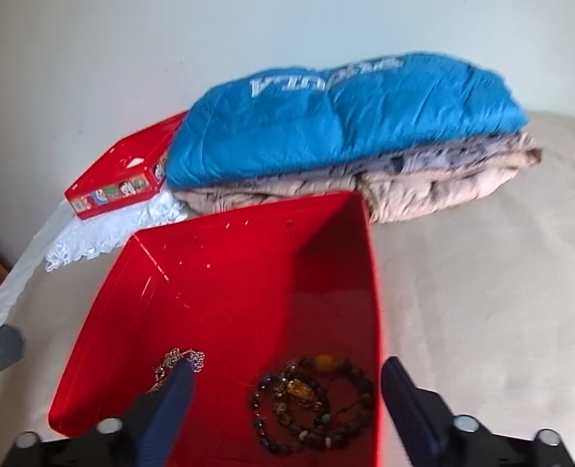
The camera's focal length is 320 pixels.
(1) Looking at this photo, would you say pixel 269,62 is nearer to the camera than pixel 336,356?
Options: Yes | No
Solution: No
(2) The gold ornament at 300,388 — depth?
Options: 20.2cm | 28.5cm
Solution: 20.2cm
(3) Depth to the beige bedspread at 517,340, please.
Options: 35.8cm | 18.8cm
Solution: 18.8cm
